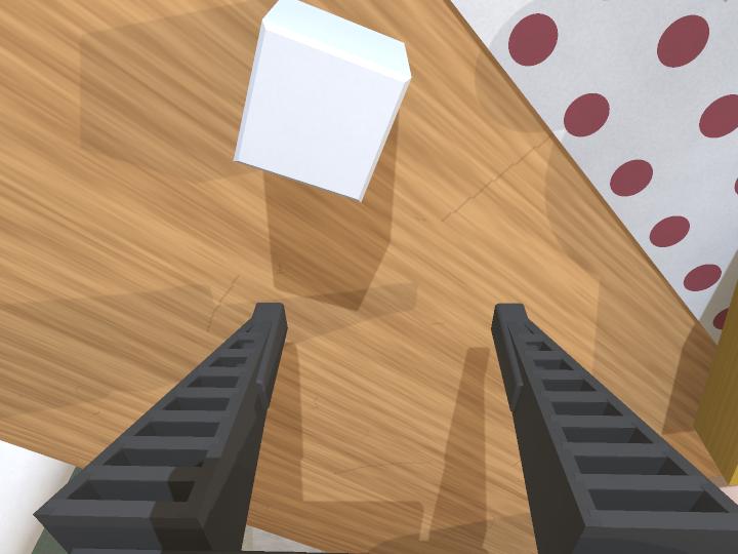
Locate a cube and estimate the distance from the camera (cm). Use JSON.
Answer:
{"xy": [321, 99], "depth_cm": 9.9}

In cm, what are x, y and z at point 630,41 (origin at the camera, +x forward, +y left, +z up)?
(11.9, -6.4, 5.8)

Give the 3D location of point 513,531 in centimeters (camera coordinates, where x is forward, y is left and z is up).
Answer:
(28.6, -8.5, -15.0)

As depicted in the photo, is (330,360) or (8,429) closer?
(330,360)

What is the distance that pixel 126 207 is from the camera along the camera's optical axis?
150mm

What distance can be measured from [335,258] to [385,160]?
3.8 cm

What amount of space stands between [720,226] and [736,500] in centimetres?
16.5

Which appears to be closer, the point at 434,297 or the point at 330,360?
the point at 434,297

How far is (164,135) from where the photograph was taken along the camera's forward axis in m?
0.136

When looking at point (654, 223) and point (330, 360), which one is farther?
point (330, 360)

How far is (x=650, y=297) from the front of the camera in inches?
6.77

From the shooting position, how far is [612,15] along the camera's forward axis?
0.380ft

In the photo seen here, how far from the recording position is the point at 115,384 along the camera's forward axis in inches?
8.00

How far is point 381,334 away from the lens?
0.184 metres

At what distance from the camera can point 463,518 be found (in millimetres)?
276

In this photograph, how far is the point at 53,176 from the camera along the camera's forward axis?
14.4 centimetres

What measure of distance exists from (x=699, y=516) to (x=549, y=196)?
0.091m
